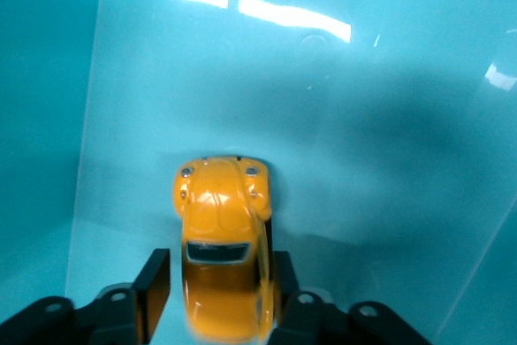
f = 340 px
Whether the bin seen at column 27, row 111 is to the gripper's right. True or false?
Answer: false
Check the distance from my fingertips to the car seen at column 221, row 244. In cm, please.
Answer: The distance separating the car seen at column 221, row 244 from the fingertips is 2.8 cm.
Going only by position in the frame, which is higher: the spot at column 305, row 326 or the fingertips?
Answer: In the frame, the fingertips appear higher than the spot at column 305, row 326.
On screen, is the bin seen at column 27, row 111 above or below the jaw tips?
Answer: In the picture, the bin seen at column 27, row 111 is above the jaw tips.
